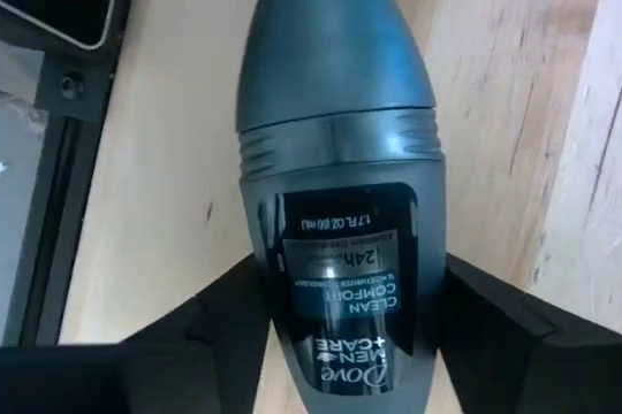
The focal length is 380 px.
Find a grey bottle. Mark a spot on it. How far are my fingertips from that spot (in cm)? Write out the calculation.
Where the fingertips would meet: pixel (355, 270), depth: about 10.9 cm
Grey bottle: pixel (342, 179), depth: about 7.2 cm
Ahead = object depth - fingertip depth = 7.2 - 10.9 = -3.7 cm
Right of the fingertips: about -0.6 cm
Down from the fingertips: about -2.4 cm
Straight-line distance = sqrt(ahead^2 + right^2 + down^2) = sqrt((-3.7)^2 + (-0.6)^2 + (-2.4)^2) = 4.5 cm
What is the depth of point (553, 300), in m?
0.103
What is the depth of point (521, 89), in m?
0.104
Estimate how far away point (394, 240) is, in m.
0.075
